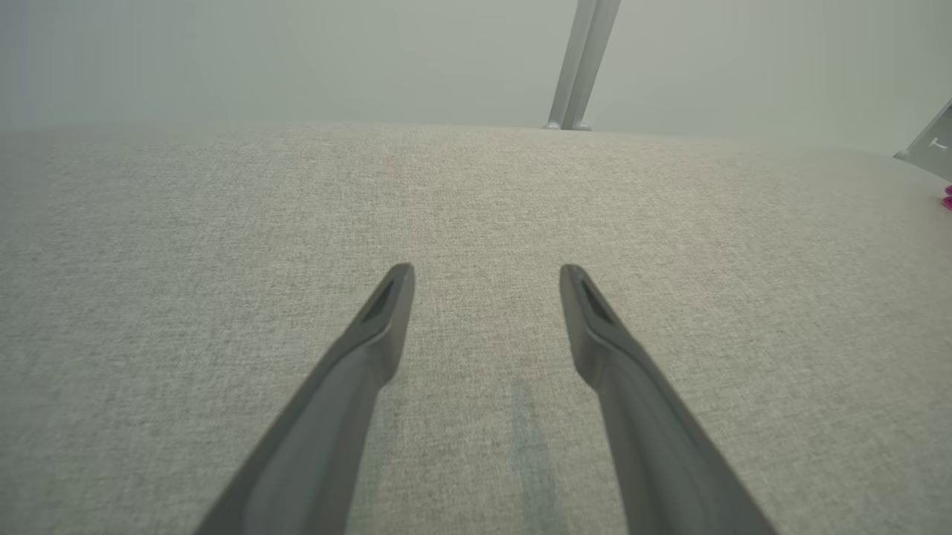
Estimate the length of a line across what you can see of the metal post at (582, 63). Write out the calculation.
Real size ≈ 5.9 cm
Edges: (563, 58), (599, 68)
Size in the image = √((599 - 563)² + (68 - 58)²) = 37 px
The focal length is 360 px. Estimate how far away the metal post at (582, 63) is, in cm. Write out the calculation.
Distance = focal length × real size / size in the image = 360 × 5.9 / 37 = 57.4 cm
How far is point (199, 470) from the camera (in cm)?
10.4
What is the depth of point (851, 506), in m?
0.118
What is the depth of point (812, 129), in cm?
71.1
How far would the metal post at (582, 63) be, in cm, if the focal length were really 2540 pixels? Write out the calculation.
Distance = focal length × real size / size in the image = 2540 × 5.9 / 37 = 405.0 cm
